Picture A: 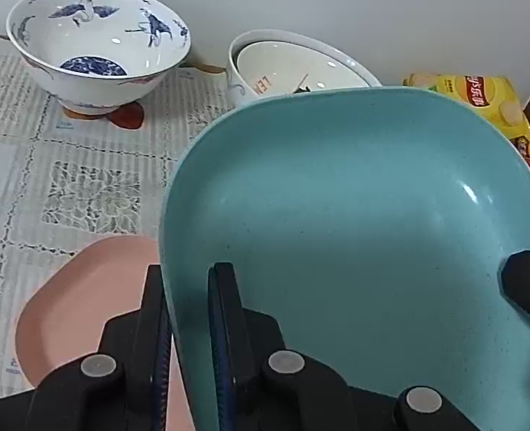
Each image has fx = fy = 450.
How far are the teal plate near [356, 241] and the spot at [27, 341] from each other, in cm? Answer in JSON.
{"answer_cm": 20.8}
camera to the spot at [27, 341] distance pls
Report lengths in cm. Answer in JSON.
{"answer_cm": 24.2}
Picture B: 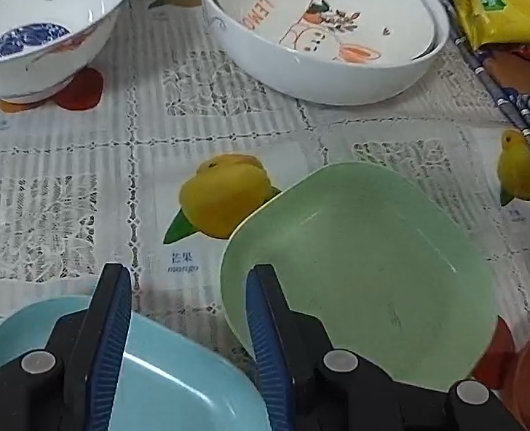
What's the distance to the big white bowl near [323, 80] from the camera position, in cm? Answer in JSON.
{"answer_cm": 27.1}
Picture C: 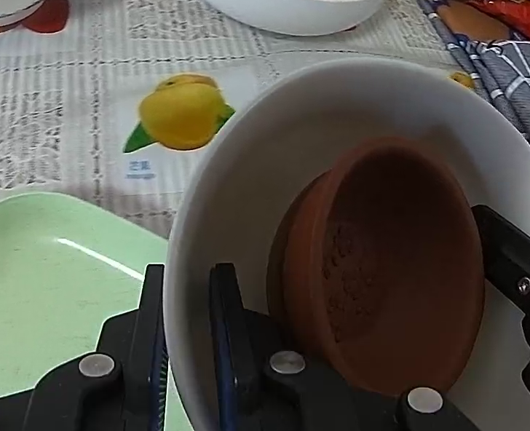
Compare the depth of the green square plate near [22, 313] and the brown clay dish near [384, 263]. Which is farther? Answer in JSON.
{"answer": "green square plate"}
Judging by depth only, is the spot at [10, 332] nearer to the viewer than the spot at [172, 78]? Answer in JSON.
{"answer": true}
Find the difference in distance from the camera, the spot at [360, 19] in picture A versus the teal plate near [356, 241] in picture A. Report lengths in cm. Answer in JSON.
{"answer_cm": 38.8}
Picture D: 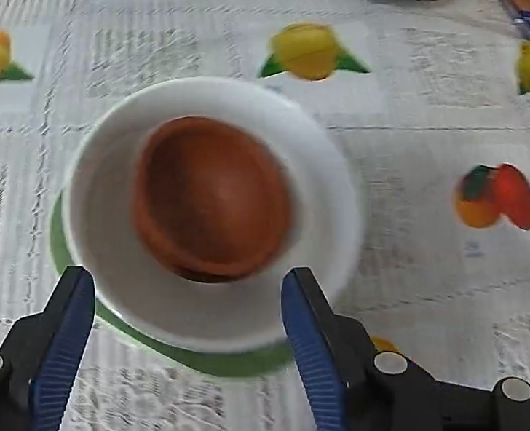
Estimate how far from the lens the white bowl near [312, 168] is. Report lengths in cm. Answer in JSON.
{"answer_cm": 20.6}
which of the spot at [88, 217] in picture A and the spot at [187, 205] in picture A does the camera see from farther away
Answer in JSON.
{"answer": "spot at [88, 217] in picture A"}
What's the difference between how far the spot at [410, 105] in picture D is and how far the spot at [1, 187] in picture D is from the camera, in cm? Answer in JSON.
{"answer_cm": 8.0}
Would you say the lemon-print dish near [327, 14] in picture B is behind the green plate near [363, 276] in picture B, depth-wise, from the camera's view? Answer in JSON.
{"answer": true}
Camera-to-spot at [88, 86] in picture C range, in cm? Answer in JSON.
{"answer_cm": 27.3}
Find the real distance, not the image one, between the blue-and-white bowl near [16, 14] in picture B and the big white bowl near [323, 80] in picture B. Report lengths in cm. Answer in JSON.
{"answer_cm": 25.7}
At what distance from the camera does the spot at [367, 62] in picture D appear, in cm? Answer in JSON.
{"answer_cm": 32.3}
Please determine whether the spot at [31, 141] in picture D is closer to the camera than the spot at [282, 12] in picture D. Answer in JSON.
{"answer": true}
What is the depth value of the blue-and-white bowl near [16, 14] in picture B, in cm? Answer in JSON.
{"answer_cm": 30.3}
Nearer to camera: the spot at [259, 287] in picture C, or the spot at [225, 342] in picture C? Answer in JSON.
{"answer": "spot at [225, 342] in picture C"}
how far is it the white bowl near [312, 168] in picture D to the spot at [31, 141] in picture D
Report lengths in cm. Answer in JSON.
{"answer_cm": 17.3}
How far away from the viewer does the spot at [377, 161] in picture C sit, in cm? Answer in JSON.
{"answer_cm": 11.3}
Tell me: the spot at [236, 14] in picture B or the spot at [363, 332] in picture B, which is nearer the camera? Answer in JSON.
{"answer": "spot at [363, 332] in picture B"}
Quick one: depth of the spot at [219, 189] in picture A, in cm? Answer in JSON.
{"answer_cm": 13.9}
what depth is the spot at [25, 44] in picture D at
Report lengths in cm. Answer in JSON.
{"answer_cm": 28.0}
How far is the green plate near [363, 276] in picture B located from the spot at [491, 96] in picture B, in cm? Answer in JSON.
{"answer_cm": 23.7}
